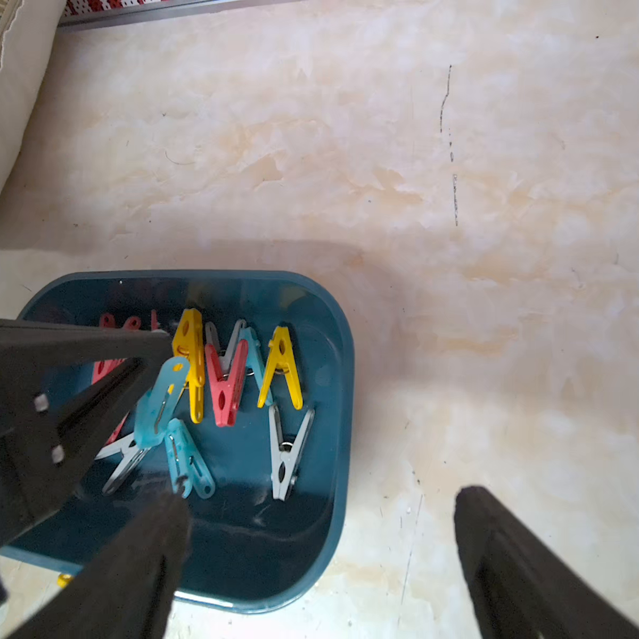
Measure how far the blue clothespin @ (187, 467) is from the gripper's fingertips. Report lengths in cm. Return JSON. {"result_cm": 17.8}
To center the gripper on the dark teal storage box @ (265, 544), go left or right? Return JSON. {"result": "left"}
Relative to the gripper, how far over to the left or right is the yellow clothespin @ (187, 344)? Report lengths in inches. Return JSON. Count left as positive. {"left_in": 3.7}
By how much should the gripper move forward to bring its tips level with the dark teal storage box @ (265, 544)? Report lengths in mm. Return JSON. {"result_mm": 80}
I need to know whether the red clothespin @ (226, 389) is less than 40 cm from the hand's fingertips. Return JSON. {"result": true}
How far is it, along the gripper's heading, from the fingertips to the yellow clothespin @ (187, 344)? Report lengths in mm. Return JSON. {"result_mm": 161}
